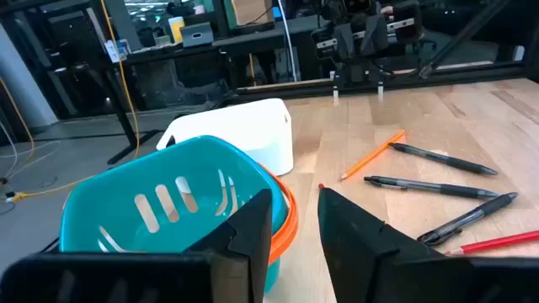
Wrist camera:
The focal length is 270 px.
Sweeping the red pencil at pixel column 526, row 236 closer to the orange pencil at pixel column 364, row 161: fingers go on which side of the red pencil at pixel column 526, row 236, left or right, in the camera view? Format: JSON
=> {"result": "right"}
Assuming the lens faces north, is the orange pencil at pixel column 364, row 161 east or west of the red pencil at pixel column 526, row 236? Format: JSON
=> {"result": "west"}
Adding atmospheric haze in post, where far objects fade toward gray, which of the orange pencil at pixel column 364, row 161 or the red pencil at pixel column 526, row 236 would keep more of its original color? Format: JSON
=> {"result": "the red pencil"}
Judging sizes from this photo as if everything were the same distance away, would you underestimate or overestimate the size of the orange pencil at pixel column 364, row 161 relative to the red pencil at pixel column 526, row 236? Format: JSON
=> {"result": "underestimate"}
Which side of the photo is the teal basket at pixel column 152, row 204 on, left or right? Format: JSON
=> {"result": "left"}
